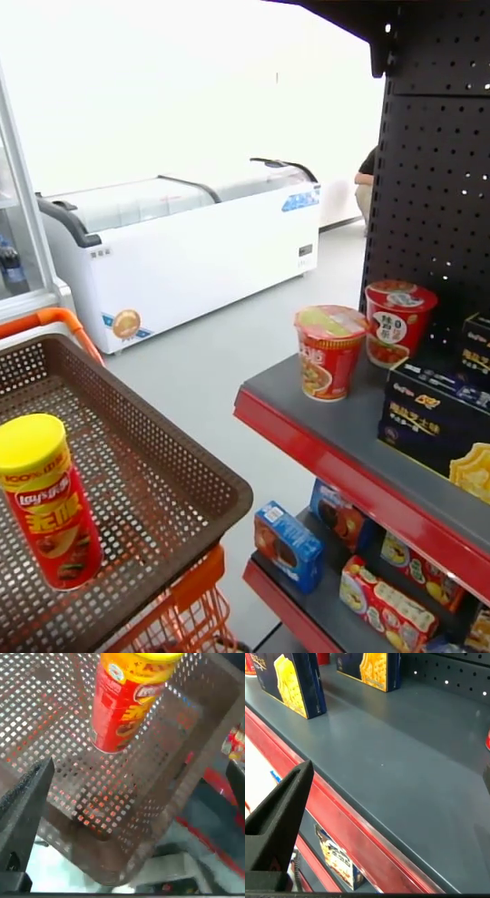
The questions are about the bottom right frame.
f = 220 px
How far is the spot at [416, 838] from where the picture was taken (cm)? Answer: 17.1 centimetres
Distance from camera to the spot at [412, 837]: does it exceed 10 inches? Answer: no
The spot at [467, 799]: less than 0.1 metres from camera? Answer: no
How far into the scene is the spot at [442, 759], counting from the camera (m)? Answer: 0.243 metres
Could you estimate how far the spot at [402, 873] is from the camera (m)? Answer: 0.153 metres
